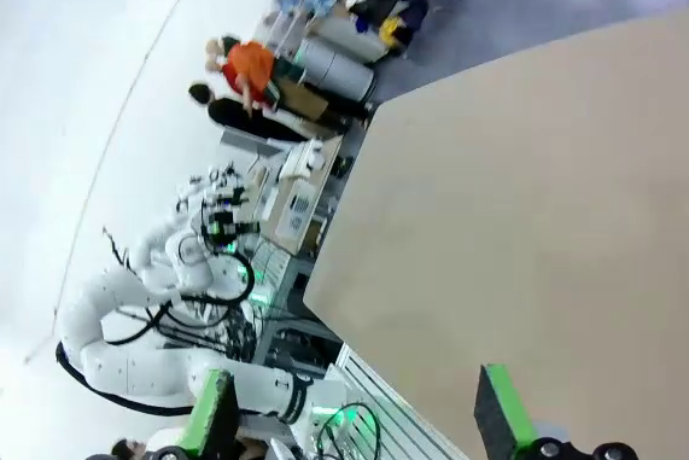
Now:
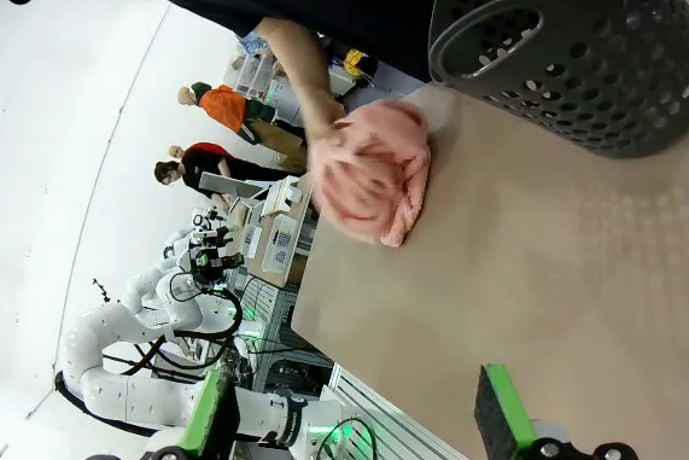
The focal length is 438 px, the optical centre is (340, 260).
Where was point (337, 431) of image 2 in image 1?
[340, 414]
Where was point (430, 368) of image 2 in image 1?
[453, 373]
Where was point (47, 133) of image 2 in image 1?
[68, 77]
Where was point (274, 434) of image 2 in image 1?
[276, 412]
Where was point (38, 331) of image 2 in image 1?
[42, 275]
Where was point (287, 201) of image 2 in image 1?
[308, 166]
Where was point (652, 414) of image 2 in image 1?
out of view
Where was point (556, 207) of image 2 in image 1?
[612, 225]
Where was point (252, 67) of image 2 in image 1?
[284, 24]
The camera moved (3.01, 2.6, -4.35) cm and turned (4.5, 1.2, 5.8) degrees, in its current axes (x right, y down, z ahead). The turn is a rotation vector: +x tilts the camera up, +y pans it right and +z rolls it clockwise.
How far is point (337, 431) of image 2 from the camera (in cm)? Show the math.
In image 1: (340, 414)
Lens distortion: too large to triangulate
Depth: about 102.8 cm
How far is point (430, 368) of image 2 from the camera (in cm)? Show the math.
In image 1: (453, 373)
Lens distortion: small
Without the rotation = (453, 373) rotated by (-4.5, -1.2, -5.8) degrees = (458, 398)
Parallax in y = 398 - 368 = 30 px
Pixels from centre = 398 - 260 = 138 px
Depth = (focal length * move down - pixels from centre * move ahead) / parallax = (438 * 2.6 - 138 * (-4.35)) / 30 = (1138.8 - (-600.3)) / 30 = 1739.1 / 30 = 58.0 cm
